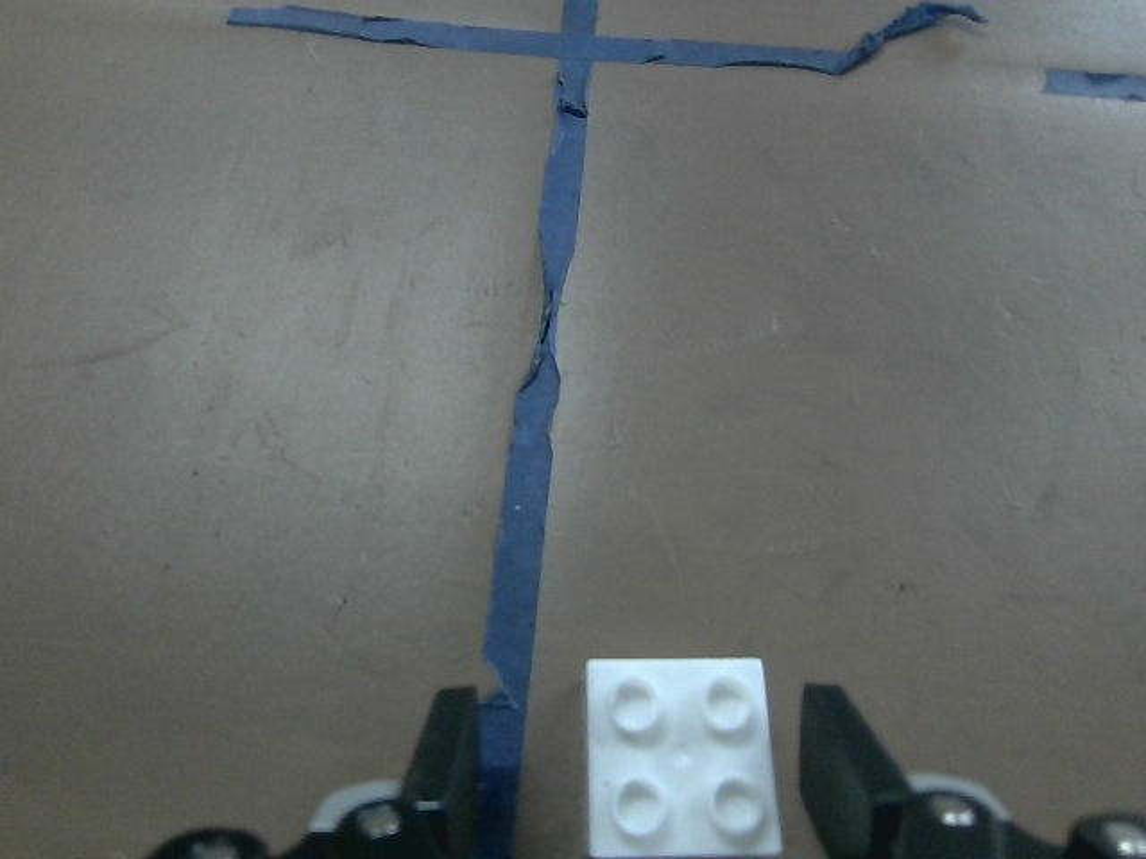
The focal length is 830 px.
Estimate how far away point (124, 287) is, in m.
0.203
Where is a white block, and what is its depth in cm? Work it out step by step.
Pixel: (683, 782)
Opposite edges: (589, 759), (771, 756)
Size in the image = sqrt((771 - 589)^2 + (759 - 756)^2) = 182 px
Actual size: about 3.1 cm
Distance = focal length * actual size / size in the image = 830 * 3.1 / 182 = 14.1 cm
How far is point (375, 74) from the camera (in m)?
0.235
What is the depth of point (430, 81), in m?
0.234
